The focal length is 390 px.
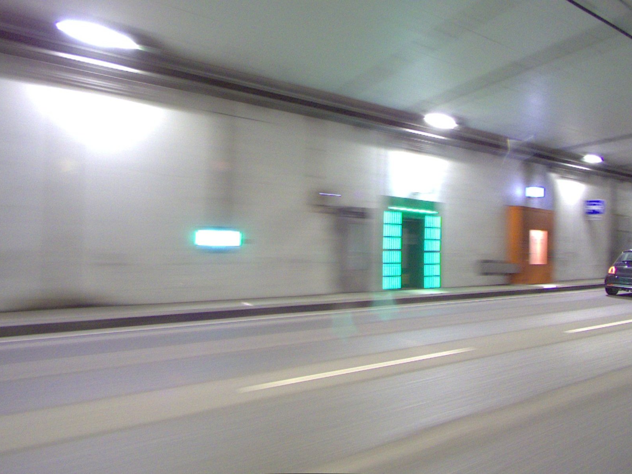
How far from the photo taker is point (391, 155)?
1121cm

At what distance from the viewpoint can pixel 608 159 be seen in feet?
53.9

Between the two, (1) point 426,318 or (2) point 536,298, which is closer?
(1) point 426,318

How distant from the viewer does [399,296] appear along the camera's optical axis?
9756 millimetres

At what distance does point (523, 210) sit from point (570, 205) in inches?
171

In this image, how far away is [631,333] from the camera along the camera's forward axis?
22.3 ft

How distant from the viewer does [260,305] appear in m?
7.95

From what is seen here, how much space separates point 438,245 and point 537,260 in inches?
190

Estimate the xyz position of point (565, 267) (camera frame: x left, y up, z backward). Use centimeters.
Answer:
(-1022, -120, -1594)

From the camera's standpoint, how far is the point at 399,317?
7.74 metres

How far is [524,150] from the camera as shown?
1418 centimetres

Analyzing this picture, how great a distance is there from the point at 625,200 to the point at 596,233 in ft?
10.7

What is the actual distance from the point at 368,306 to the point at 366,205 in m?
3.01

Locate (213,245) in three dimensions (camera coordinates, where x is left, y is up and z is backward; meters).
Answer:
(2.23, -0.17, -8.49)

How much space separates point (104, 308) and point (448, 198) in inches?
395

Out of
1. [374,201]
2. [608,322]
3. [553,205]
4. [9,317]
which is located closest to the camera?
[9,317]

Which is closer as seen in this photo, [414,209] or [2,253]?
[2,253]

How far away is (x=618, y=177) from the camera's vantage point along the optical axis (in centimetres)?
1816

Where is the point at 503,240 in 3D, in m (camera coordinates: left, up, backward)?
(-6.68, -0.11, -13.83)

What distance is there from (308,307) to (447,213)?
6.42 metres

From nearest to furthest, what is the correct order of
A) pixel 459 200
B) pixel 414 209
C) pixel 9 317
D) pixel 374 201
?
pixel 9 317 → pixel 374 201 → pixel 414 209 → pixel 459 200

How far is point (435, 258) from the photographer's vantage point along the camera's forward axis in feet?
39.7

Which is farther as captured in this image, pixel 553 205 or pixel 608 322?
pixel 553 205
